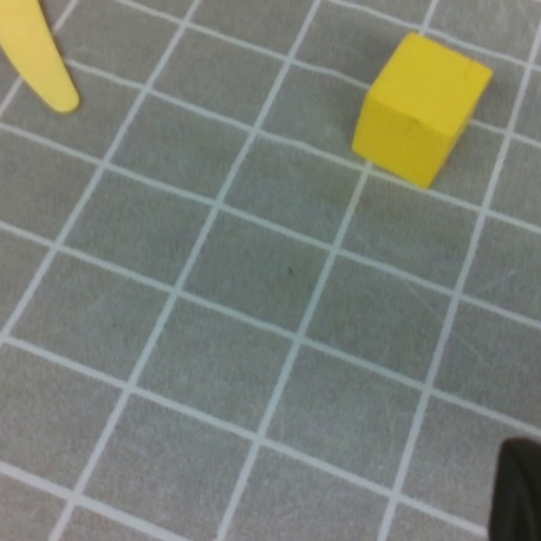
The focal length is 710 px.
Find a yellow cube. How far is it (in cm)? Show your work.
Pixel: (419, 105)
Endpoints: (372, 85), (462, 131)
Span in the image = sqrt((462 - 372)^2 + (131 - 85)^2) = 101 px
True span ≈ 3.7 cm
Distance = focal length * true span / span in the image = 710 * 3.7 / 101 = 26.0 cm
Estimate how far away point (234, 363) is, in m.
0.253
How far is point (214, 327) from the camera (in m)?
0.258
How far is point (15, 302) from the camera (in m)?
0.258
